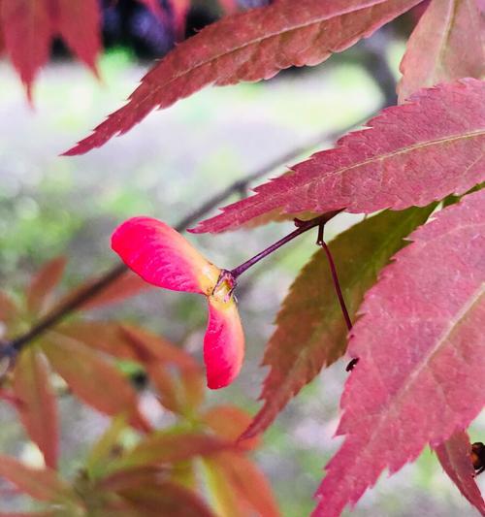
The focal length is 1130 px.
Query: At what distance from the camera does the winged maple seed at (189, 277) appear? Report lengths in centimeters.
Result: That's 15.1 cm.
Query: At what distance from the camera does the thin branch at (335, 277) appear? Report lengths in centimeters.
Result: That's 16.8 cm.
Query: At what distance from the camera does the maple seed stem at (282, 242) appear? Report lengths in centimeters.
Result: That's 15.5 cm.
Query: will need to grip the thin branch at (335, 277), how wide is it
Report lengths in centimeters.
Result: About 0.1 cm, judging by the image.
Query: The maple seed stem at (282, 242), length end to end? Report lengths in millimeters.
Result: 18 mm.
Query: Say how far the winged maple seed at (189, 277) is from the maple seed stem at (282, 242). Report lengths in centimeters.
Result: Somewhere around 1.4 cm.
